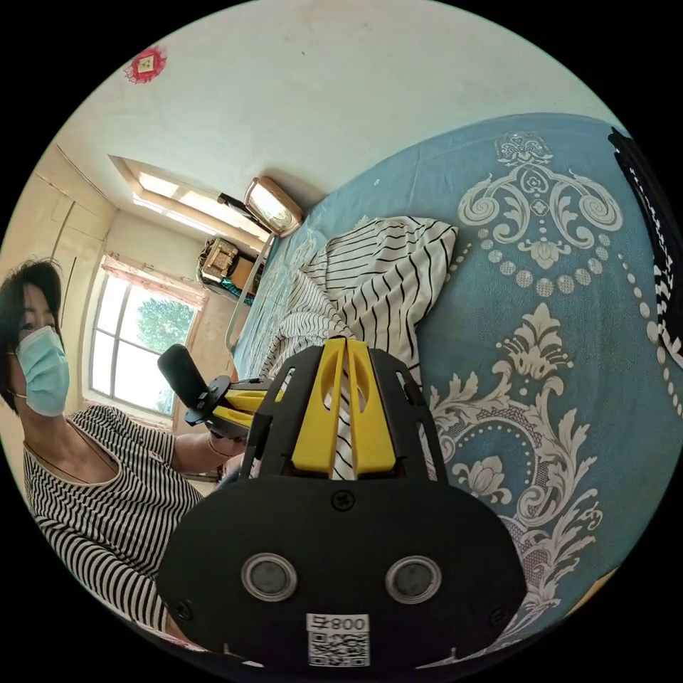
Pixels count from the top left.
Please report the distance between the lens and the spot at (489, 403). around 167 millimetres
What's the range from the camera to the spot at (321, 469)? around 58 millimetres
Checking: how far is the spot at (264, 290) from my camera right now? around 1227 millimetres
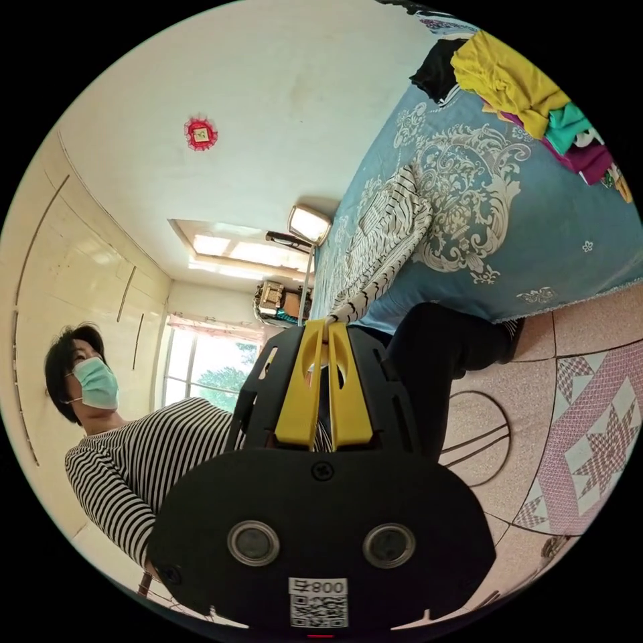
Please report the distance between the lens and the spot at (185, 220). around 1831 millimetres
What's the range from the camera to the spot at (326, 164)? around 1059 millimetres
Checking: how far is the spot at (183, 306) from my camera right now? around 3637 millimetres
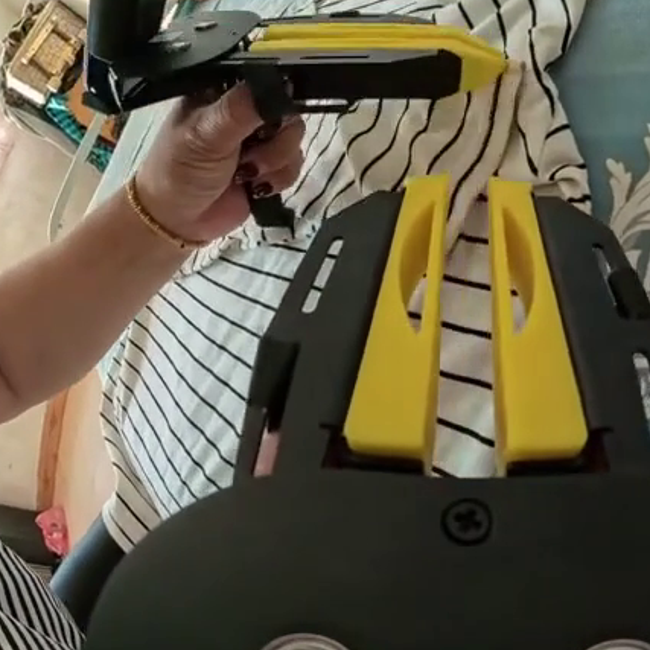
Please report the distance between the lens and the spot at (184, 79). around 151 millimetres
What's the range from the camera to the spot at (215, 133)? around 166 millimetres
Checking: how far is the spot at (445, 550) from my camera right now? around 50 millimetres
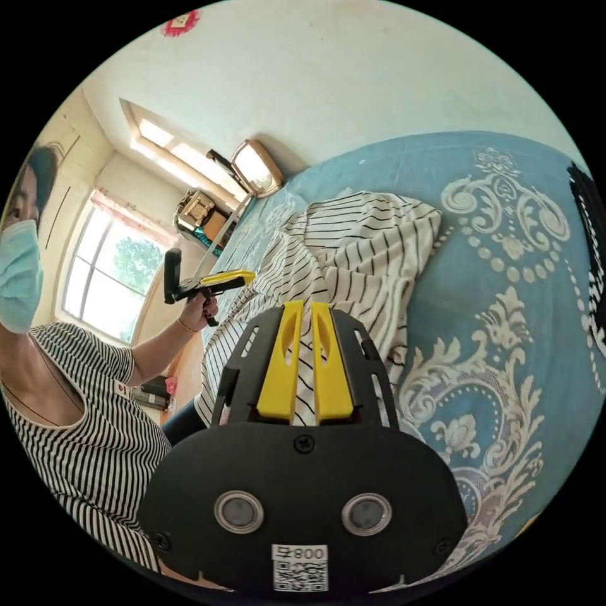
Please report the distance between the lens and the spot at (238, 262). around 874 millimetres
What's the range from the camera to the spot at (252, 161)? around 897 millimetres
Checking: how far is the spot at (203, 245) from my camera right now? around 2634 millimetres
